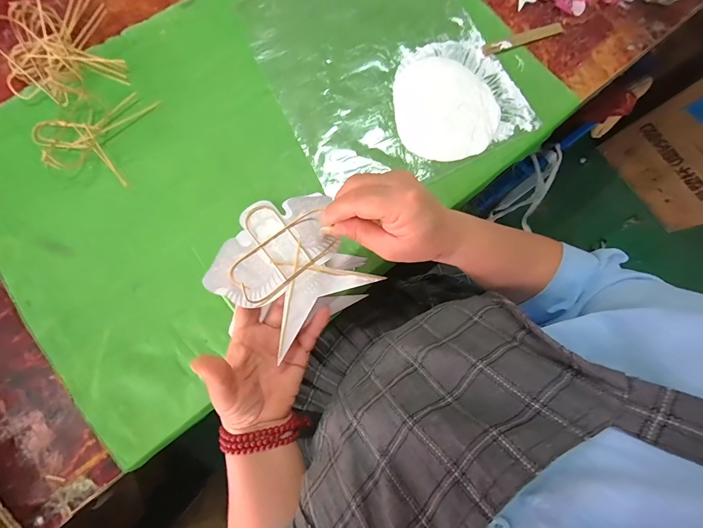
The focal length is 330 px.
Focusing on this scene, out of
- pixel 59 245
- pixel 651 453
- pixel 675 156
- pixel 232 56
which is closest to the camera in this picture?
pixel 651 453

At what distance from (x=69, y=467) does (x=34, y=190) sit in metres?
0.312

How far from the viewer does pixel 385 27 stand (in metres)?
0.448

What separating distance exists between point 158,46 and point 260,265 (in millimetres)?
361

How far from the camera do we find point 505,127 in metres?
0.430

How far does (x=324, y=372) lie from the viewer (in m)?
0.412

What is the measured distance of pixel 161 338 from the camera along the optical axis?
1.209 ft

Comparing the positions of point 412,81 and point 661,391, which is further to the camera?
point 412,81

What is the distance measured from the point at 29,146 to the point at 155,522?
716mm

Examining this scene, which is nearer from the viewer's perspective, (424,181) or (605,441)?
(605,441)

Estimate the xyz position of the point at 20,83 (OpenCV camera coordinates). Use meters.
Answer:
(-0.410, -0.223, 0.411)

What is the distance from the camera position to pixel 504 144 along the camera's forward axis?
42.6cm

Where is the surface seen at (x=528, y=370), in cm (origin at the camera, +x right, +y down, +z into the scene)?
(11.9, 7.2, 22.3)

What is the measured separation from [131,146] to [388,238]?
352 millimetres

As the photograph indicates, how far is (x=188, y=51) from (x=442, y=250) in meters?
0.419

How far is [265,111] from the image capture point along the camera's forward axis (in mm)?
424

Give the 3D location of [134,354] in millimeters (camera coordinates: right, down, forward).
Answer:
(-236, 99, 361)

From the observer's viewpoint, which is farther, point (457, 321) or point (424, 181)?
point (424, 181)

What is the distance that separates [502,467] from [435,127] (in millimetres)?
374

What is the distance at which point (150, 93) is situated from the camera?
42.1 centimetres

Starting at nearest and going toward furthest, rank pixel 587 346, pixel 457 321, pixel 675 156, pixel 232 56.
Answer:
pixel 587 346 < pixel 457 321 < pixel 232 56 < pixel 675 156

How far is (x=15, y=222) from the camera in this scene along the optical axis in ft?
1.269

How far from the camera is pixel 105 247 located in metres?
0.382
